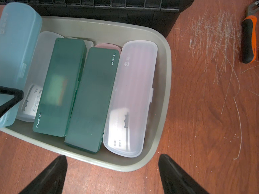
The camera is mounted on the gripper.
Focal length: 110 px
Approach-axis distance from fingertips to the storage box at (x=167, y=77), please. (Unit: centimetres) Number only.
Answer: 13.3
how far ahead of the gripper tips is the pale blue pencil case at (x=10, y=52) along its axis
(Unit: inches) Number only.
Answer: 5.8
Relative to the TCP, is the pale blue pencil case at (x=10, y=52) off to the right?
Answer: no
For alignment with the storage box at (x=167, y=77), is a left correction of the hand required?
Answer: no
